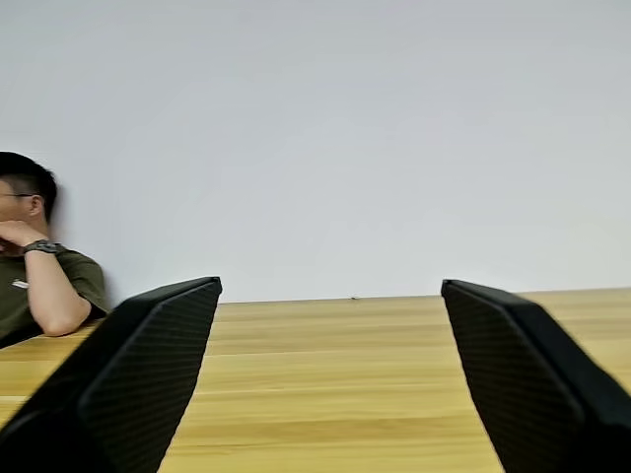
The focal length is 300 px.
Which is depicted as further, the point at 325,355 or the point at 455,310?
the point at 325,355

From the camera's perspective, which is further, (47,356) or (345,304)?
(345,304)

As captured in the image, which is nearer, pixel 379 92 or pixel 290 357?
pixel 290 357

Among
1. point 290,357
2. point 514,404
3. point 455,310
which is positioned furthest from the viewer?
point 290,357

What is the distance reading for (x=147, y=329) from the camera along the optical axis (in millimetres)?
62

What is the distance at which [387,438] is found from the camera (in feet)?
0.968

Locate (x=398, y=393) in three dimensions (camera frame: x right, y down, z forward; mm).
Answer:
(97, 171, 370)

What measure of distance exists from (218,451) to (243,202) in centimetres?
56.8

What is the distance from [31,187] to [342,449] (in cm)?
86.7

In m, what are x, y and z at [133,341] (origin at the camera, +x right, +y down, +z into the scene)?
(-0.036, 0.017, 0.058)

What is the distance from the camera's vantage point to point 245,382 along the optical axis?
401 mm

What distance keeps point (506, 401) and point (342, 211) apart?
69.4 centimetres

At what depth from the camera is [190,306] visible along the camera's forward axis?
0.264 ft

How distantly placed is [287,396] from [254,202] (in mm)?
498

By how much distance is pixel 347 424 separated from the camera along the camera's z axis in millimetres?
316

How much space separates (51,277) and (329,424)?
63.6cm

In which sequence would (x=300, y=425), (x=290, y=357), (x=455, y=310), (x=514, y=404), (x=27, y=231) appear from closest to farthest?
(x=514, y=404), (x=455, y=310), (x=300, y=425), (x=290, y=357), (x=27, y=231)

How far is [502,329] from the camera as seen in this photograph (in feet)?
0.216

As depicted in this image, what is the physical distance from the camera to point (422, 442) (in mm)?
288

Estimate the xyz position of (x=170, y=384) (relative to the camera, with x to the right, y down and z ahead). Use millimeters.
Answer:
(-35, 30, 70)

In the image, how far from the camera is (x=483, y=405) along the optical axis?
0.246ft

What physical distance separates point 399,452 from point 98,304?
0.678m

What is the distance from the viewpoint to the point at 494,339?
0.227 feet
